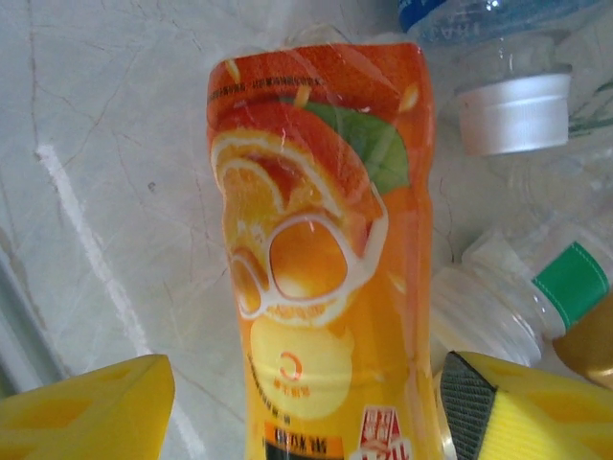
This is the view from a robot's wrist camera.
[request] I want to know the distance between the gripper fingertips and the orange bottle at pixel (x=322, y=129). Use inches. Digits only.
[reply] 2.3
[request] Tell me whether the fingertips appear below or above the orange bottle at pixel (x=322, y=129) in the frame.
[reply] below
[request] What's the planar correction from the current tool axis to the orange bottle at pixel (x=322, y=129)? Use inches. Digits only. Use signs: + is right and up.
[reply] (0.1, 2.2)
